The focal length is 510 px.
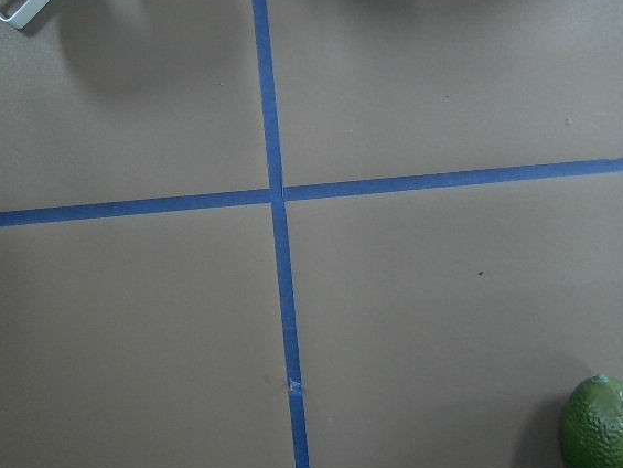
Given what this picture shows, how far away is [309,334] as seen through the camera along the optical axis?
0.36 metres

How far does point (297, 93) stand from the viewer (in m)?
0.35

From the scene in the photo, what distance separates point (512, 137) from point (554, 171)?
3.8 cm

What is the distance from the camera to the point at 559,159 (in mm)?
354

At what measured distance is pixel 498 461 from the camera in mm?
357

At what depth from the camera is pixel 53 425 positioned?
358 millimetres

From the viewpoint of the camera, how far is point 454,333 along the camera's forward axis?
1.169ft

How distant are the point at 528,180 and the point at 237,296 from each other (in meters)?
0.22

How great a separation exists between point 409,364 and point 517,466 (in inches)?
4.18

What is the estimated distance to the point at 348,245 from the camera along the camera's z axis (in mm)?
356

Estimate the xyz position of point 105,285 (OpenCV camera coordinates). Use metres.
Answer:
(-0.142, 0.035, 0.357)

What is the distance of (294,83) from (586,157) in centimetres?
21.0

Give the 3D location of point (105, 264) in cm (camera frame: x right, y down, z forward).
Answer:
(-14.1, 2.1, 35.7)

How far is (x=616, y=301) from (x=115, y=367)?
354mm

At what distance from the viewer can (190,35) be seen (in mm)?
354

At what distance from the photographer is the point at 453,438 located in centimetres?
35.7

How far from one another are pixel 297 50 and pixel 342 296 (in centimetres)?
17.3

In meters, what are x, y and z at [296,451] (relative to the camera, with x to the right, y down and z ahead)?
(-0.011, 0.152, 0.358)
